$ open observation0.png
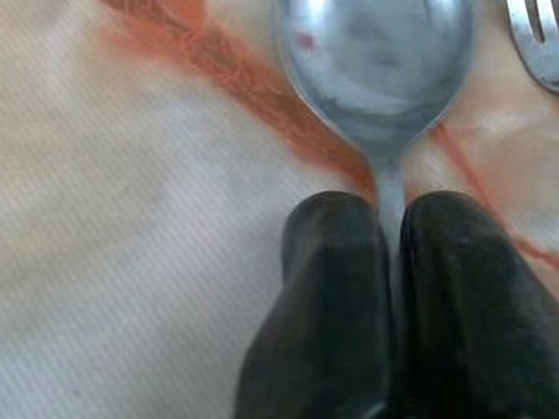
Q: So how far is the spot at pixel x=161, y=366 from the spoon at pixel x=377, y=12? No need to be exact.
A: Approximately 8cm
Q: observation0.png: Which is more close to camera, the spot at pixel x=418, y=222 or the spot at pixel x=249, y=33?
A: The spot at pixel x=418, y=222
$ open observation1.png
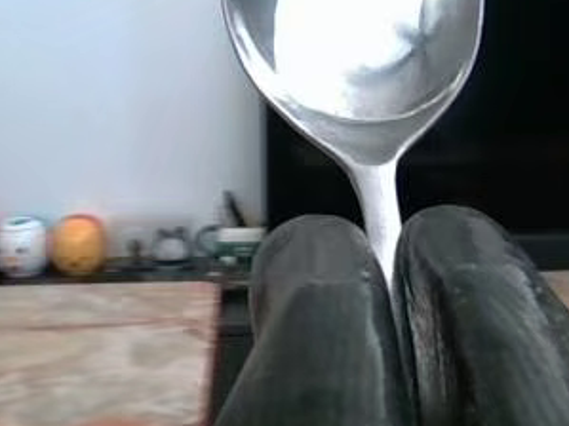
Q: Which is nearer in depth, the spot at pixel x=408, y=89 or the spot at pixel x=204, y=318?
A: The spot at pixel x=408, y=89
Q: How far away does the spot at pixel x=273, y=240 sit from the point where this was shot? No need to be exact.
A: Approximately 9cm
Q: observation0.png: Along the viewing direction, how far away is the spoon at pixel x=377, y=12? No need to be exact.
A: Approximately 12cm
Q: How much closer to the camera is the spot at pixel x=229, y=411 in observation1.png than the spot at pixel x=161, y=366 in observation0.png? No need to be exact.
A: 3cm
